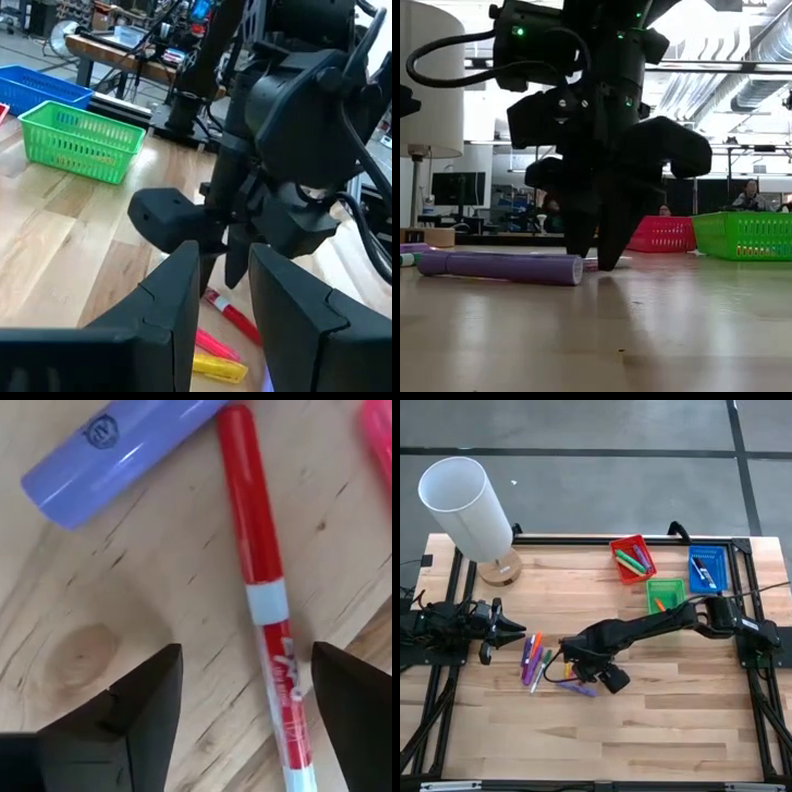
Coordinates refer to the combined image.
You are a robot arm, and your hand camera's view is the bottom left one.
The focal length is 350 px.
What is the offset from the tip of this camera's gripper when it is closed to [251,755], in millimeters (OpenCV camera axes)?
(0, 32, 2)

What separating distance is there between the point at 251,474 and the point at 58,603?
0.211 ft

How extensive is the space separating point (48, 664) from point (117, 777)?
0.06 meters

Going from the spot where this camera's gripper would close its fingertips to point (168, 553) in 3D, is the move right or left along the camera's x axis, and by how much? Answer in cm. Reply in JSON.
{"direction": "left", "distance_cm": 2.4}

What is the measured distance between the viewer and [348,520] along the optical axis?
0.306 feet

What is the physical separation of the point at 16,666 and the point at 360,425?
11.8cm

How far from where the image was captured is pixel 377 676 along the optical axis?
0.08 m

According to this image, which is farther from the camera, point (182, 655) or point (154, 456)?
point (182, 655)

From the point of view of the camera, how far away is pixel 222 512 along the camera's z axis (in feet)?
0.31

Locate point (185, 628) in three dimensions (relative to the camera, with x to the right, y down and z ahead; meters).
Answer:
(-0.003, 0.010, 0.103)

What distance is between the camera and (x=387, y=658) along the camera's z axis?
0.10 m

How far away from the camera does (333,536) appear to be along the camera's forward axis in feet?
0.31

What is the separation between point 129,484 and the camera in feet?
0.28

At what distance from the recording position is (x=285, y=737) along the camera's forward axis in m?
0.10

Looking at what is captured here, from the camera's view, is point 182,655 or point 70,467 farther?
point 182,655

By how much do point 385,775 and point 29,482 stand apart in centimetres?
9.8

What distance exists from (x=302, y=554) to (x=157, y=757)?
0.207ft

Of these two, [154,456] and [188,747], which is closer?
[154,456]

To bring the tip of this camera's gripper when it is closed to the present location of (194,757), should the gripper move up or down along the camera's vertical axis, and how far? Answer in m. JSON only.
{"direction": "down", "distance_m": 0.033}

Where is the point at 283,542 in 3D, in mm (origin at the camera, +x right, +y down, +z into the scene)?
(24, -15, 96)

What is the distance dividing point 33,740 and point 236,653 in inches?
2.85

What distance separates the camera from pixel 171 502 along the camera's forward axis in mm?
96

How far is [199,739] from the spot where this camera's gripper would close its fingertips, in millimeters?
30

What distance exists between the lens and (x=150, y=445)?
0.265 feet

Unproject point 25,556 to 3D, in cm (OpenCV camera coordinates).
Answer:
(-4.8, -1.1, 10.2)
